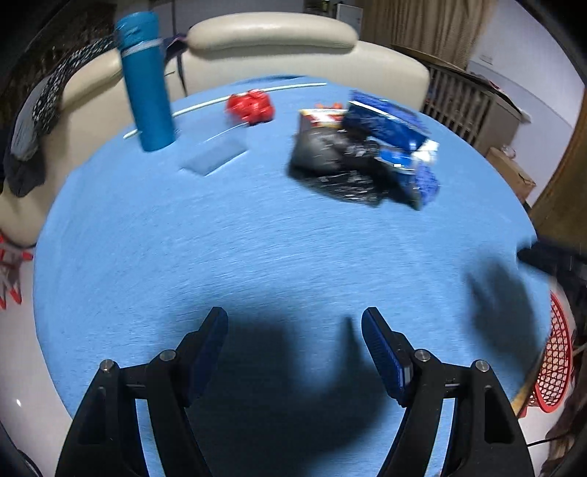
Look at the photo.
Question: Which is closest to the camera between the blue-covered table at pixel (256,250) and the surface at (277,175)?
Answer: The blue-covered table at pixel (256,250) sits closer.

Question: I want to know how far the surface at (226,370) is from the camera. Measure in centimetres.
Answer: Approximately 11.8 cm.

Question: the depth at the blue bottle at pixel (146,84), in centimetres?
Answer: Maybe 18.8 cm.

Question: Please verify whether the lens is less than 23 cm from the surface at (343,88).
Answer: no

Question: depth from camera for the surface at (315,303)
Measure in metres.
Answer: 0.148 m or so.

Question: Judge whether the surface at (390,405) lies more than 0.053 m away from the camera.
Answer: yes

